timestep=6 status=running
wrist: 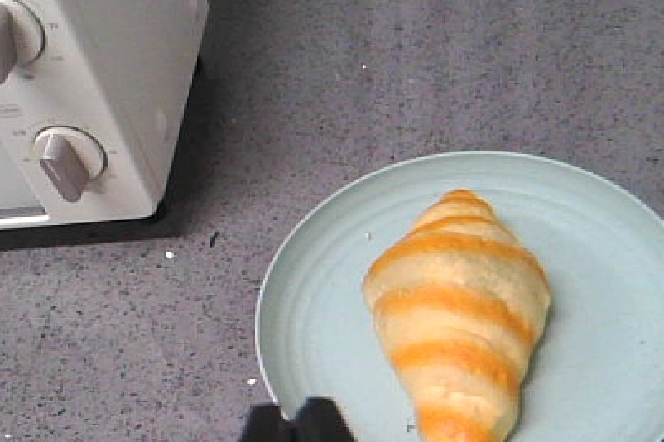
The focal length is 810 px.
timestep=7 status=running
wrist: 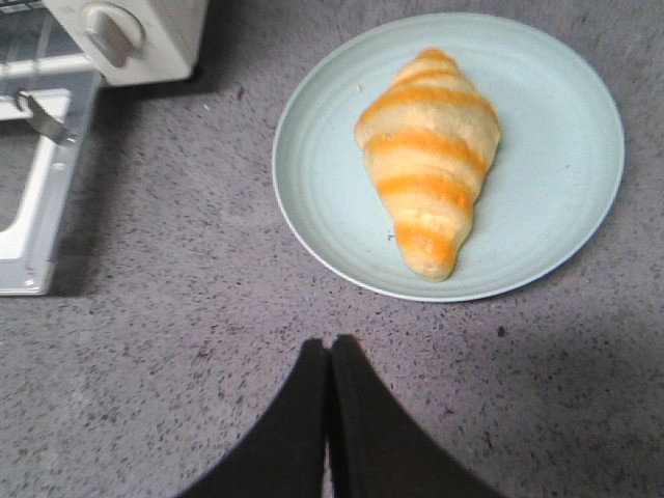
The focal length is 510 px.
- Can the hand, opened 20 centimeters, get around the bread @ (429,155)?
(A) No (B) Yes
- B
